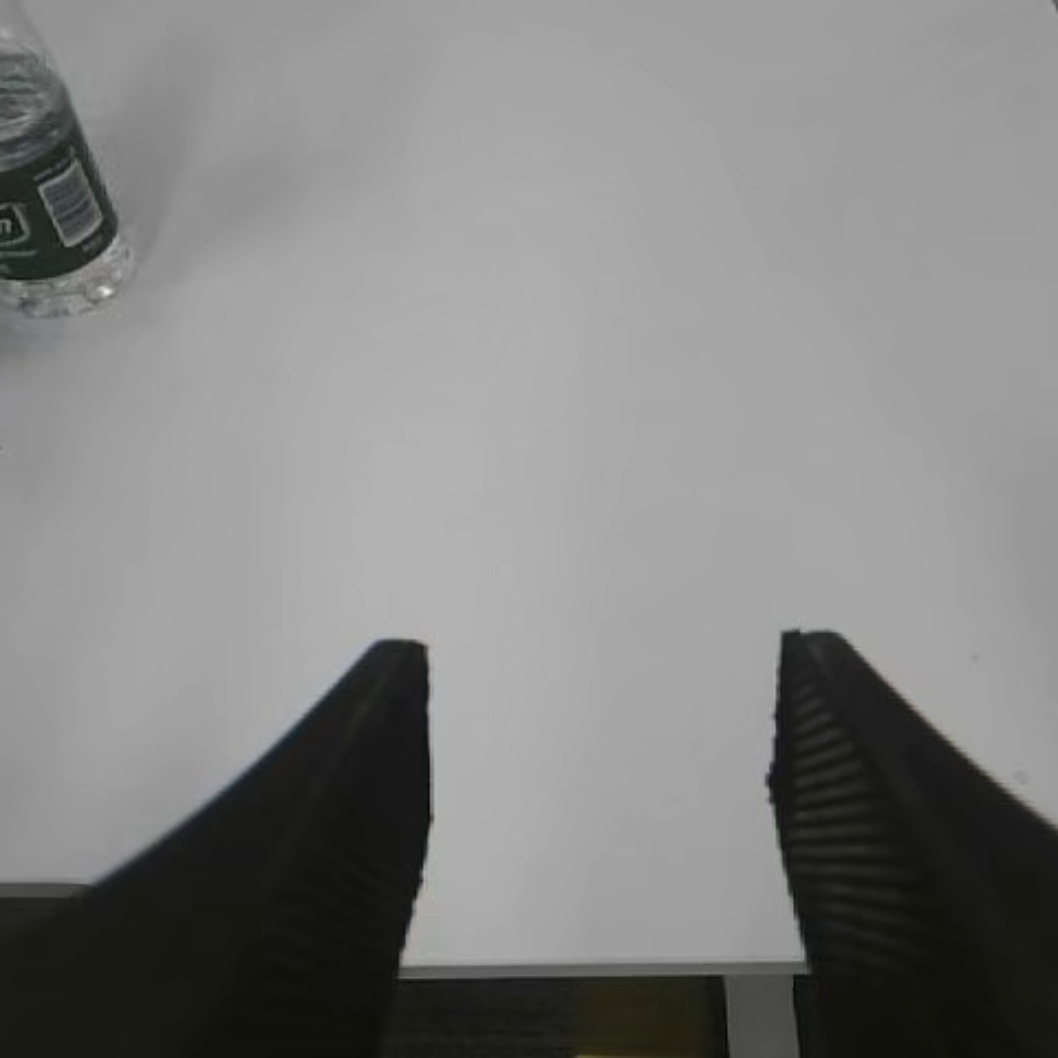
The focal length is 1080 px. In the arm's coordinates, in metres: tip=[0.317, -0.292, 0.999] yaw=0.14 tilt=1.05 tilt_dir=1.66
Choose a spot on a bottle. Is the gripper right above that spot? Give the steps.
Bottle: at (20, 190)
Where the gripper would land: below the picture
Gap right in the picture ~ -0.211 m
Gap up in the picture ~ 0.301 m
Picture right, in the arm's axes = (cos(yaw), sin(yaw)) = (cos(0.14), sin(0.14)) = (0.990, 0.140)
Picture up, in the arm's axes = (-sin(yaw), cos(yaw)) = (-0.140, 0.990)
Move = gap right * picture right + gap up * picture up = -0.211 * (0.990, 0.140) + 0.301 * (-0.140, 0.990) = (-0.251, 0.268) m
Goal = tip + move = (0.317, -0.292) + (-0.251, 0.268) = (0.066, -0.024) m
Length of the move = sqrt((-0.251)**2 + 0.268**2) = 0.367 m
Lined up (within 0.02 m)? 0.367 >= 0.02, so no
